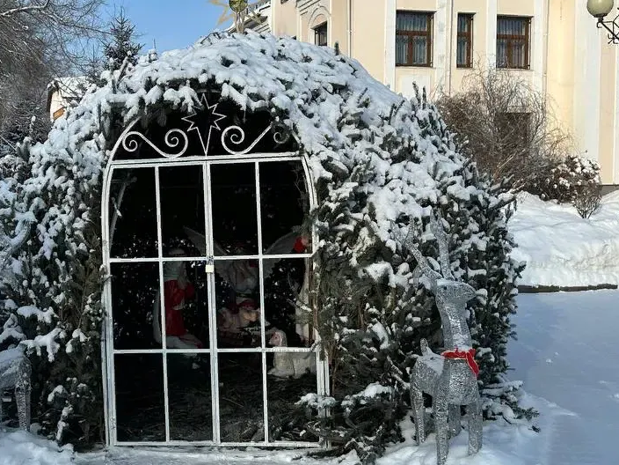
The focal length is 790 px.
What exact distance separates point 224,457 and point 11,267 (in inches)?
77.2

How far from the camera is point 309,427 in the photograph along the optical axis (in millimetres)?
5328

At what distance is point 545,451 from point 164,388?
269 cm

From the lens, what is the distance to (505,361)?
20.3 feet

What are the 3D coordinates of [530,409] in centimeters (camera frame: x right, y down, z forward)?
(167, 134, 617)

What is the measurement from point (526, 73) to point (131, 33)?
63.2 ft

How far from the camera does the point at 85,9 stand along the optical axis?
21281mm

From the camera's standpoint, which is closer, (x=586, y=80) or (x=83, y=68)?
(x=83, y=68)

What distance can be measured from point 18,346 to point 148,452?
117 centimetres

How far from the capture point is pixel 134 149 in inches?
212

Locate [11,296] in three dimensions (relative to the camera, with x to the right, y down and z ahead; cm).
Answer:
(-211, 45, 545)

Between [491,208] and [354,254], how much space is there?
1452mm

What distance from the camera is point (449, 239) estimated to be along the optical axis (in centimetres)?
550

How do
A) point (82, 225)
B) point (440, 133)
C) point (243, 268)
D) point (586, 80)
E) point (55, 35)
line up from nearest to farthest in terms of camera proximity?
point (82, 225) → point (440, 133) → point (243, 268) → point (55, 35) → point (586, 80)

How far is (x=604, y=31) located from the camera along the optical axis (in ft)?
109

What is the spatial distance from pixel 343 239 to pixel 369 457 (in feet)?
4.66

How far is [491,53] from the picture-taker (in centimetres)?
3205

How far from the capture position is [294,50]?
5781 millimetres

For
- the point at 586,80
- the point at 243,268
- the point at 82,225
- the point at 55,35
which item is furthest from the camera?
the point at 586,80

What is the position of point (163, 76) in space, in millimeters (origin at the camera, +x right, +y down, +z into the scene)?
(-971, -1034, 5180)

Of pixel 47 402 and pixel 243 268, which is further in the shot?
pixel 243 268

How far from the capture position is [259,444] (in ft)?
18.1

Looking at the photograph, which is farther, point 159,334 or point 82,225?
point 159,334
